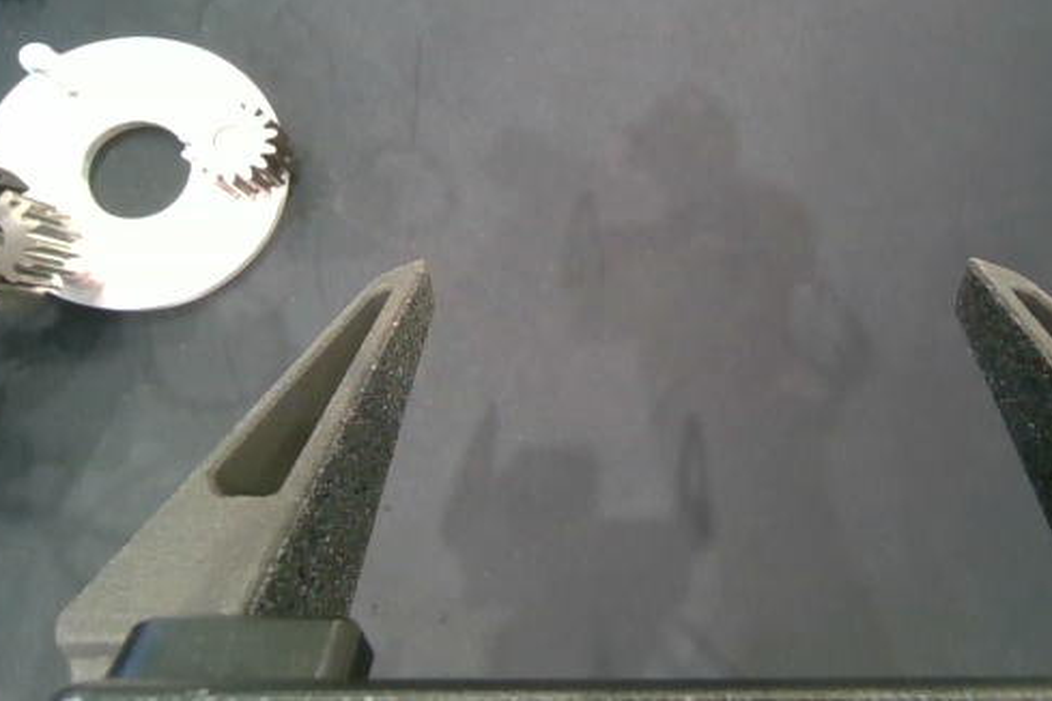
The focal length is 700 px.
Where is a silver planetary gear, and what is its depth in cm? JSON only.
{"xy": [246, 155], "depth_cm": 32.3}
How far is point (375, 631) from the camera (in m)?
0.325
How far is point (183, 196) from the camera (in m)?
0.342
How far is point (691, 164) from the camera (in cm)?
38.1
